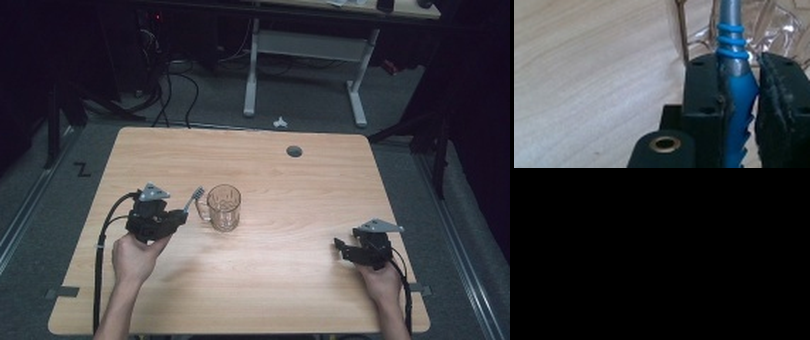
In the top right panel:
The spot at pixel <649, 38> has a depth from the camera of 242 mm.
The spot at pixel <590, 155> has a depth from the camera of 210 mm.
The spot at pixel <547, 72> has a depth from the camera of 230 mm.
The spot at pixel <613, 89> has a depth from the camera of 227 mm.
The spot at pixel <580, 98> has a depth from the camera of 223 mm.
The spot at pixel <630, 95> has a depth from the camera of 225 mm.
